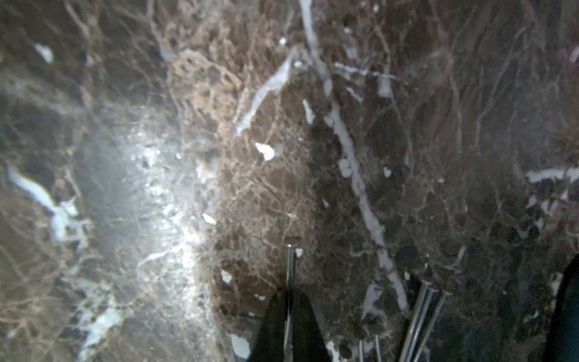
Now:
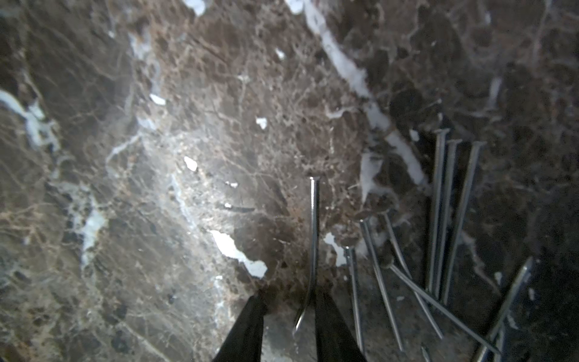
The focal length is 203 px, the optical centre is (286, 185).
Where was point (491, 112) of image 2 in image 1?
[456, 267]
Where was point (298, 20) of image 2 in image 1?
[345, 182]
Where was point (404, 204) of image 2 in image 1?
[389, 323]
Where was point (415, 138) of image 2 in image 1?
[407, 278]
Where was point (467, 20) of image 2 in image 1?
[454, 207]
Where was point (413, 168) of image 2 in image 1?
[401, 298]
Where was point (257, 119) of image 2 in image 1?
[295, 249]
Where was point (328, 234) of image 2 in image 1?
[330, 342]
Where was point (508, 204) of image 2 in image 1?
[454, 327]
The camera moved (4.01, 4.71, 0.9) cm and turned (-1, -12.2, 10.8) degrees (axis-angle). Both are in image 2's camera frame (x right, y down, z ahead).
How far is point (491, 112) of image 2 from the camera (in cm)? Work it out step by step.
Match in image 1: (456, 267)
Lens distortion: small
With the camera's turn undone = (456, 267) rotated by (1, 12.2, -10.8) degrees = (562, 237)
Shift in y = 237 - 112 = 125 px
Pixels from centre = 237 - 185 = 52 px
Depth = (focal length · move down - pixels from centre · move ahead) / shift = (203 · 4.71 - 52 · 0.9) / 125 = (956.13 - 46.8) / 125 = 909.33 / 125 = 7.3 cm
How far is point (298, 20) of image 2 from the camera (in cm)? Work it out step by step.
Match in image 1: (345, 182)
Lens distortion: small, but non-square pixels can throw off triangulation
Estimated depth ≈ 7.5 cm
